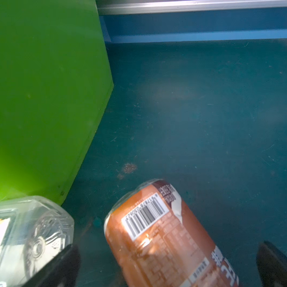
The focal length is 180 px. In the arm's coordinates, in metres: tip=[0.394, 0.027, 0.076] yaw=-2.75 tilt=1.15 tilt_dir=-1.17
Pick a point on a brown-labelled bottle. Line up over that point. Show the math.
Brown-labelled bottle: at (163, 252)
Going straight down, the gripper lands at: (160, 254)
Error right in the picture ≈ 0.002 m
Error up in the picture ≈ 0.001 m
Picture right, in the arm's axes = (cos(yaw), sin(yaw)) = (cos(-2.75), sin(-2.75)) = (-0.924, -0.382)
Picture up, in the arm's axes = (-sin(yaw), cos(yaw)) = (0.382, -0.924)
Move = error right · picture right + error up · picture up = 0.002 · (-0.924, -0.382) + 0.001 · (0.382, -0.924) = (-0.001, -0.002) m
New position = tip + move = (0.394, 0.027) + (-0.001, -0.002) = (0.393, 0.025) m
Length of the move = √((-0.001)² + (-0.002)²) = 0.002 m
Lined up already (within 0.02 m)? 0.002 < 0.02, so yes
